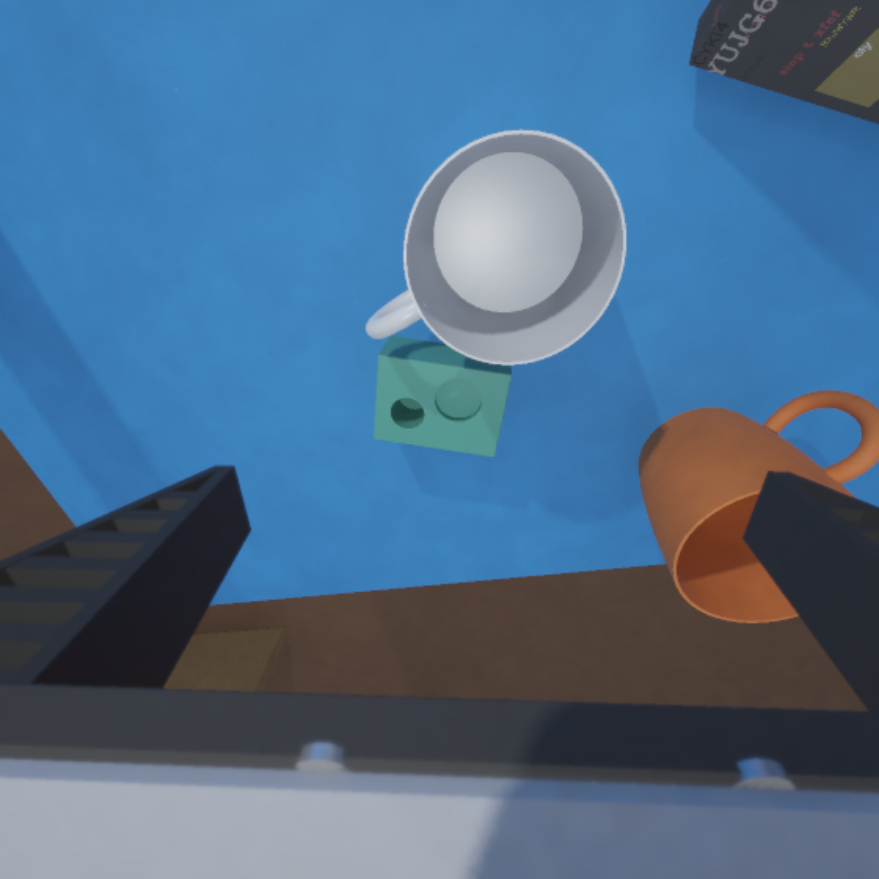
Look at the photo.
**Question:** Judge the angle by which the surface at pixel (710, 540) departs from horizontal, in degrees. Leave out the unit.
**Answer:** 84

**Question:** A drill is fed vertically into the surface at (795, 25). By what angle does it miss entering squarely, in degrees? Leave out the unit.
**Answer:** 53

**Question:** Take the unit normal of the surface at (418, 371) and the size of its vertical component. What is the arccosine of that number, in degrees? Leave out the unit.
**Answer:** 1

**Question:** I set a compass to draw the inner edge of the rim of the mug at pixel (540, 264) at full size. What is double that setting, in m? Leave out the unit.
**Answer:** 0.09

